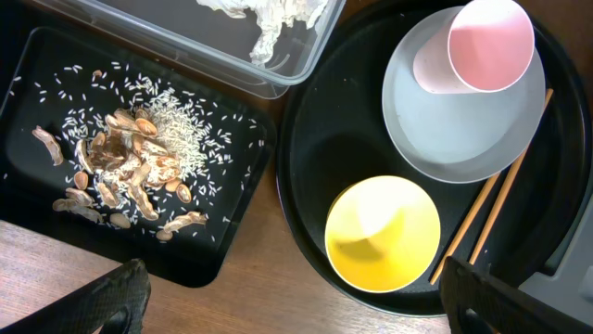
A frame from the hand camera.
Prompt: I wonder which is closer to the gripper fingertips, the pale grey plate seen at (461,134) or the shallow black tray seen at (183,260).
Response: the shallow black tray

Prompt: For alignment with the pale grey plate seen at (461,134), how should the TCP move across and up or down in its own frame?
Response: right by 19.0 cm, down by 4.5 cm

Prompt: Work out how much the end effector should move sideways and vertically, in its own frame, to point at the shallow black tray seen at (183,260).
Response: left by 12.3 cm, down by 16.0 cm

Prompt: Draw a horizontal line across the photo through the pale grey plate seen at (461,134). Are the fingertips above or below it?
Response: below

